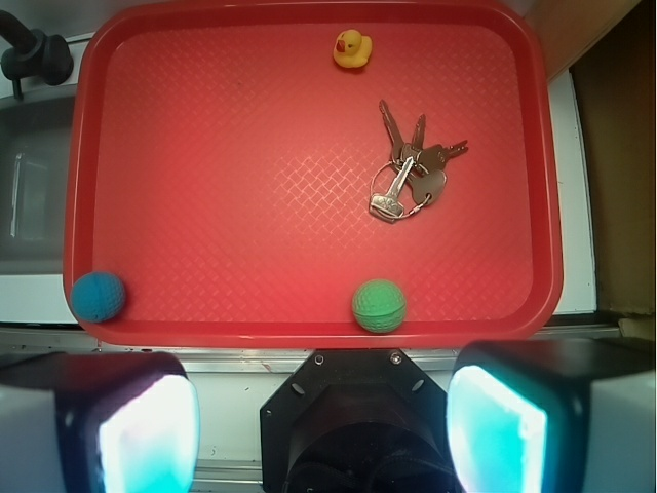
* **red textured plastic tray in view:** Yes.
